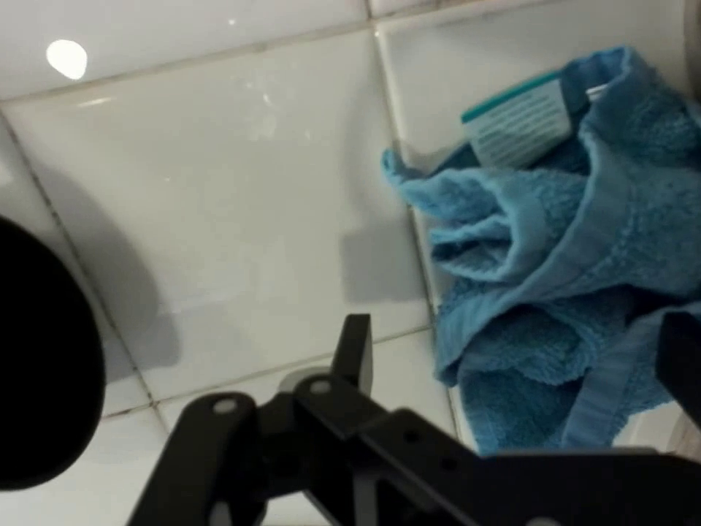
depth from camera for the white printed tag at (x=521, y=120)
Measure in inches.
About 6.9 inches.
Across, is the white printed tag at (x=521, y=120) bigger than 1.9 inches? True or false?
false
